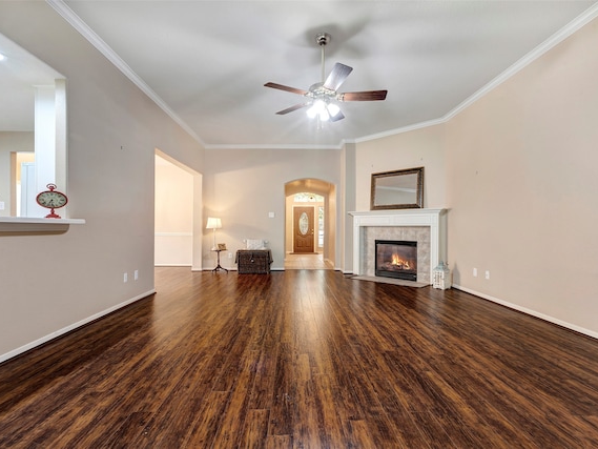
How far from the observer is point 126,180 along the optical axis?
3298 millimetres

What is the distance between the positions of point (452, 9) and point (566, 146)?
72.4 inches

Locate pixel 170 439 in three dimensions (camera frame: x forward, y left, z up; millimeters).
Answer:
(1244, 631, -1048)

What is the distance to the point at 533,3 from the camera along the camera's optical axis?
2.43 metres

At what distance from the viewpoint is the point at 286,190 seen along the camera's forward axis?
7779 mm

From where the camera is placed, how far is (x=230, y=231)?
630cm

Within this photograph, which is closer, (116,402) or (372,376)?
(116,402)

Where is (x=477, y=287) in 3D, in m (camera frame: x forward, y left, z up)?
(4.13, -2.74, -0.97)

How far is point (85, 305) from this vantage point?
2602 mm

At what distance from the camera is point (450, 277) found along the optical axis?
4706 mm

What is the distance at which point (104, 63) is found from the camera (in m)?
2.86

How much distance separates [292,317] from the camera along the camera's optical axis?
3.02 m

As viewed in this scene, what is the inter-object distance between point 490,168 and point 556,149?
0.94m

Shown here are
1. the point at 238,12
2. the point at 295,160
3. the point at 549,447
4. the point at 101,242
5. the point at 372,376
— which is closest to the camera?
the point at 549,447

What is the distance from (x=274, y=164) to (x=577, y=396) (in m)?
5.83

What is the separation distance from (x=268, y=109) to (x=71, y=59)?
2608 mm

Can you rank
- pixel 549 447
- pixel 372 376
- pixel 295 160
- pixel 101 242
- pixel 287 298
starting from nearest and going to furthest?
pixel 549 447 → pixel 372 376 → pixel 101 242 → pixel 287 298 → pixel 295 160

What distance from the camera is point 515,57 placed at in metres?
3.19

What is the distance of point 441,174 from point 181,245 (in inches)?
246

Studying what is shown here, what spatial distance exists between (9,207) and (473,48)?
5.31 metres

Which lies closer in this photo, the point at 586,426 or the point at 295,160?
the point at 586,426

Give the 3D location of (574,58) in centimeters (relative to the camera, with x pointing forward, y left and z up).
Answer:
(276, -279, 169)

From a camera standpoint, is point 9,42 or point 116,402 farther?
point 9,42
